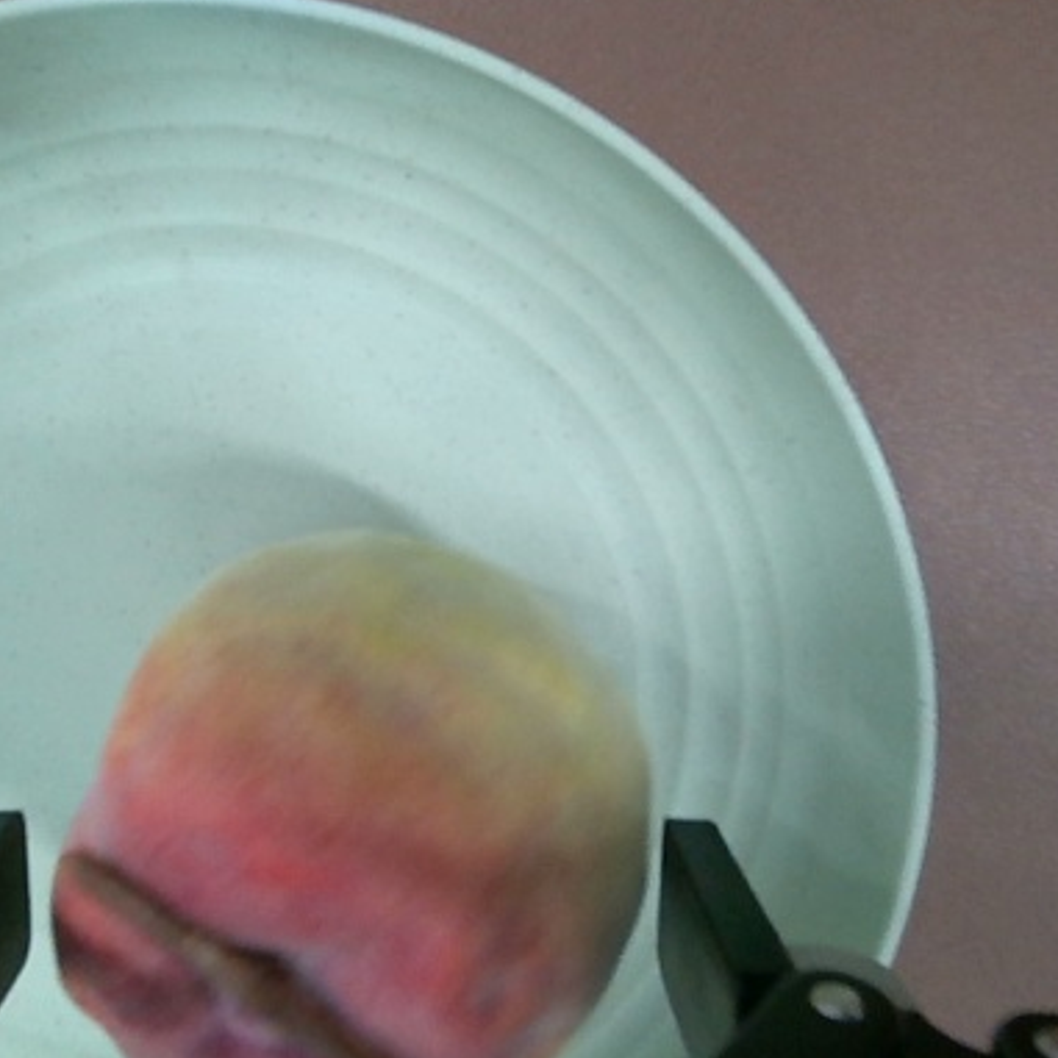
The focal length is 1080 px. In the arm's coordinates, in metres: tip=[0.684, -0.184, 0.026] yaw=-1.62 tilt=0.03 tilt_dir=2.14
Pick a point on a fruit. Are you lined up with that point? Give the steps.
Fruit: pixel (351, 878)
Spot straight below the gripper: (352, 842)
Offset right in the image ≈ 0.002 m
Offset up in the image ≈ 0.007 m, after correcting for the viewing angle (in raw pixels, the point is below the landing spot)
Image right, in the arm's axes = (cos(yaw), sin(yaw)) = (cos(-1.62), sin(-1.62)) = (-0.049, -0.999)
Image up, in the arm's axes = (-sin(yaw), cos(yaw)) = (0.999, -0.049)
Move = offset right · image right + offset up · image up = 0.002 · (-0.049, -0.999) + 0.007 · (0.999, -0.049) = (0.007, -0.002) m
Goal = tip + move = (0.684, -0.184) + (0.007, -0.002) = (0.691, -0.186) m
Length of the move = √(0.007² + (-0.002)²) = 0.007 m
Lined up (within 0.02 m)? 0.007 < 0.02, so yes
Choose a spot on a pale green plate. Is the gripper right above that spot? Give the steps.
Pale green plate: pixel (79, 295)
Spot straight below the gripper: (352, 842)
Offset right in the image ≈ -0.045 m
Offset up in the image ≈ 0.084 m
Image right, in the arm's axes = (cos(yaw), sin(yaw)) = (cos(-1.62), sin(-1.62)) = (-0.049, -0.999)
Image up, in the arm's axes = (-sin(yaw), cos(yaw)) = (0.999, -0.049)
Move = offset right · image right + offset up · image up = -0.045 · (-0.049, -0.999) + 0.084 · (0.999, -0.049) = (0.086, 0.041) m
Goal = tip + move = (0.684, -0.184) + (0.086, 0.041) = (0.770, -0.143) m
Length of the move = √(0.086² + 0.041²) = 0.095 m
Lined up (within 0.02 m)? 0.095 ≥ 0.02, so no
